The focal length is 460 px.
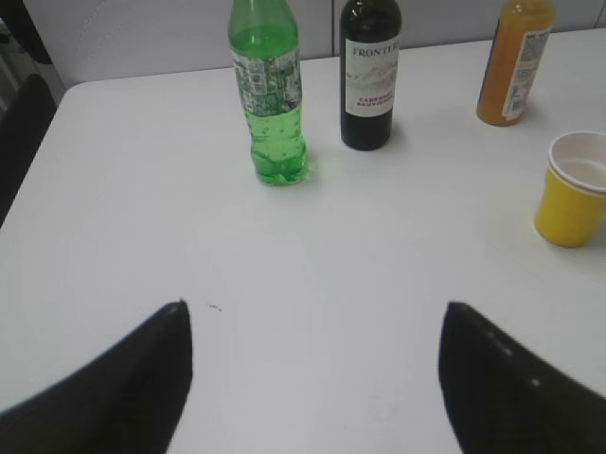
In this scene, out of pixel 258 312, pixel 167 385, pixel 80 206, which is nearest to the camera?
pixel 167 385

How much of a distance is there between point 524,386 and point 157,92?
65.3cm

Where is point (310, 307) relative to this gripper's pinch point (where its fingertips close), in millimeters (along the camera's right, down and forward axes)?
(1, 50, 284)

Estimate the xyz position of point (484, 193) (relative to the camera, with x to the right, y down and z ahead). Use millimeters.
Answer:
(187, -21, 491)

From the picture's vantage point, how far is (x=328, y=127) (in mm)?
581

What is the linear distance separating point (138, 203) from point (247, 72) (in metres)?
0.194

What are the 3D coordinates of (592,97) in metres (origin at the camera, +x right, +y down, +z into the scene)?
(0.368, -0.149, 0.603)

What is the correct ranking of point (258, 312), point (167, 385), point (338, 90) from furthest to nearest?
1. point (338, 90)
2. point (258, 312)
3. point (167, 385)

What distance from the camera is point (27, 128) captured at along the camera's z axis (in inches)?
26.80

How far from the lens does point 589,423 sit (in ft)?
0.225

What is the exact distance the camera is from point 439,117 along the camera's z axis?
58.6 cm

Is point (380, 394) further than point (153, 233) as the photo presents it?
No

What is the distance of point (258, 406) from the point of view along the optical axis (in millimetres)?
348

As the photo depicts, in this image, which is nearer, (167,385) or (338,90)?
(167,385)

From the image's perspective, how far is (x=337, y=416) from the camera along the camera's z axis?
34.0cm

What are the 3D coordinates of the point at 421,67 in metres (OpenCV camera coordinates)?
(0.166, -0.209, 0.670)

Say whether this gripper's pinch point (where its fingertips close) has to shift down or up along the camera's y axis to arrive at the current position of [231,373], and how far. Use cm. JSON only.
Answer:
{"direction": "down", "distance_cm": 9.3}

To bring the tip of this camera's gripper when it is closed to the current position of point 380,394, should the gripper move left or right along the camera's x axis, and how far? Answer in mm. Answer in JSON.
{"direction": "right", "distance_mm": 53}

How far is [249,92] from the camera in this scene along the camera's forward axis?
425mm

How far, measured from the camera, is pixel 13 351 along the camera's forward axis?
1.269ft

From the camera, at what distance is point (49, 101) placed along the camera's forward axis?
0.752 metres

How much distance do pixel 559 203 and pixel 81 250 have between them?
0.444m

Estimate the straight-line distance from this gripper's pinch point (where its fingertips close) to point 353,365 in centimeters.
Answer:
26.4

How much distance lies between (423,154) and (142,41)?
0.421 m

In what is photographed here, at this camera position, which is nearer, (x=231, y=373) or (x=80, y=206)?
(x=231, y=373)

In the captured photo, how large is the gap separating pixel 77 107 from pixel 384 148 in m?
0.416

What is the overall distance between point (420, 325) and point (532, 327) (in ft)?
0.293
